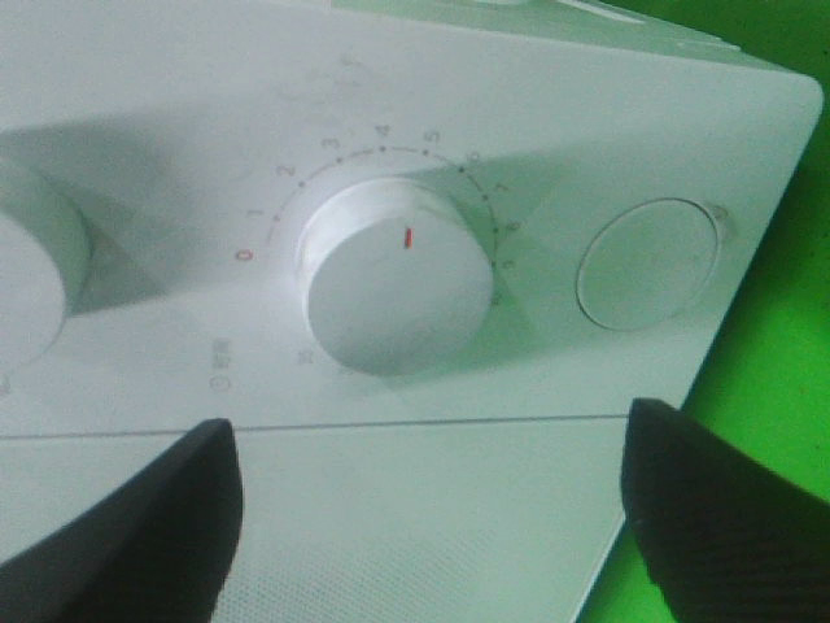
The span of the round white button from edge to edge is 34mm.
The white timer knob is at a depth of 119mm.
